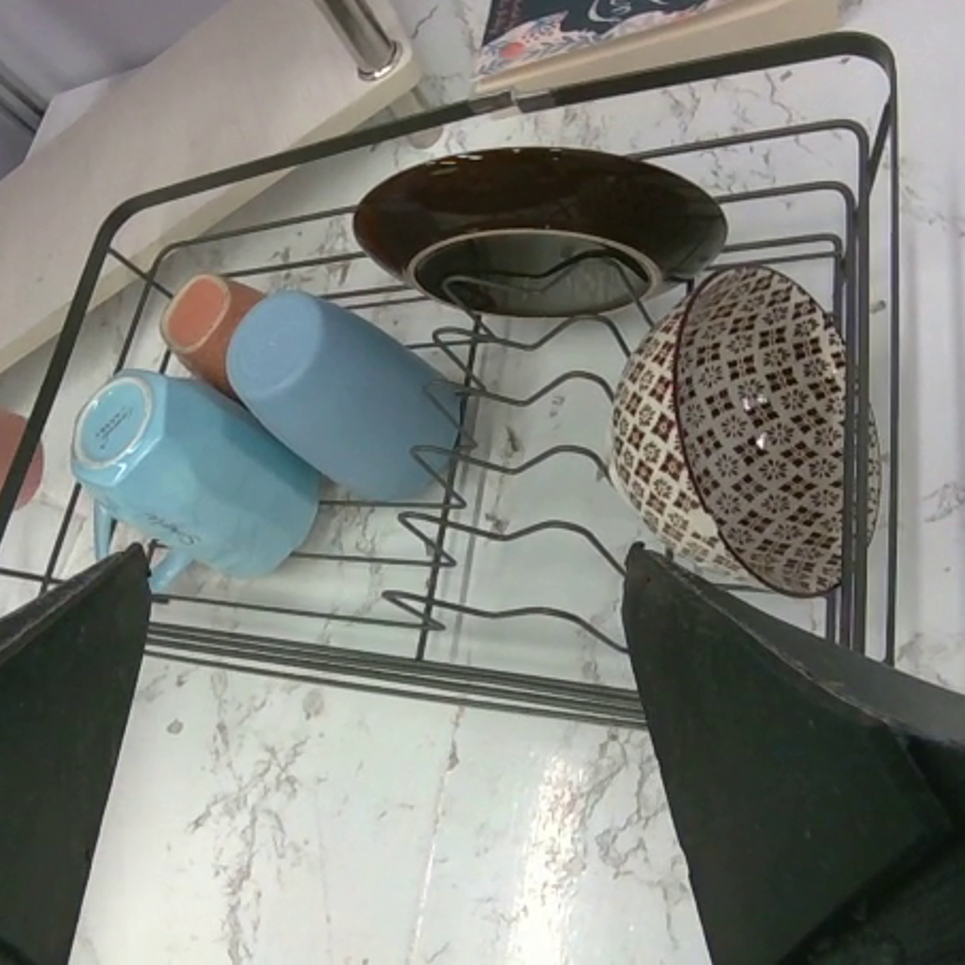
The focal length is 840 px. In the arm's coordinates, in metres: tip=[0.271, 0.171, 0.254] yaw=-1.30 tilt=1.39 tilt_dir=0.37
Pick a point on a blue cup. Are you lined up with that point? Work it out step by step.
Blue cup: at (344, 395)
Where the gripper would land, going straight down: (681, 751)
Error right in the image ≈ -0.093 m
Error up in the image ≈ 0.139 m
Image right, in the arm's axes = (cos(yaw), sin(yaw)) = (cos(-1.30), sin(-1.30)) = (0.267, -0.964)
Image up, in the arm's axes = (-sin(yaw), cos(yaw)) = (0.964, 0.267)
Move = error right · image right + error up · image up = -0.093 · (0.267, -0.964) + 0.139 · (0.964, 0.267) = (0.109, 0.127) m
Goal = tip + move = (0.271, 0.171) + (0.109, 0.127) = (0.380, 0.298) m
Length of the move = √(0.109² + 0.127²) = 0.167 m
Lined up (within 0.02 m)? 0.167 ≥ 0.02, so no
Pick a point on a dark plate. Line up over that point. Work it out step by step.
Dark plate: at (499, 231)
Where the gripper would land, going straight down: (681, 751)
Error right in the image ≈ -0.011 m
Error up in the image ≈ 0.176 m
Image right, in the arm's axes = (cos(yaw), sin(yaw)) = (cos(-1.30), sin(-1.30)) = (0.267, -0.964)
Image up, in the arm's axes = (-sin(yaw), cos(yaw)) = (0.964, 0.267)
Move = error right · image right + error up · image up = -0.011 · (0.267, -0.964) + 0.176 · (0.964, 0.267) = (0.167, 0.058) m
Goal = tip + move = (0.271, 0.171) + (0.167, 0.058) = (0.438, 0.229) m
Length of the move = √(0.167² + 0.058²) = 0.177 m
Lined up to begin with (within 0.02 m)? 0.177 ≥ 0.02, so no
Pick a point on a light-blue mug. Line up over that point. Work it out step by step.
Light-blue mug: at (173, 463)
Where the gripper would land, going straight down: (681, 751)
Error right in the image ≈ -0.173 m
Error up in the image ≈ 0.121 m
Image right, in the arm's axes = (cos(yaw), sin(yaw)) = (cos(-1.30), sin(-1.30)) = (0.267, -0.964)
Image up, in the arm's axes = (-sin(yaw), cos(yaw)) = (0.964, 0.267)
Move = error right · image right + error up · image up = -0.173 · (0.267, -0.964) + 0.121 · (0.964, 0.267) = (0.070, 0.199) m
Goal = tip + move = (0.271, 0.171) + (0.070, 0.199) = (0.341, 0.370) m
Length of the move = √(0.070² + 0.199²) = 0.211 m
Lined up to begin with (within 0.02 m)? 0.211 ≥ 0.02, so no
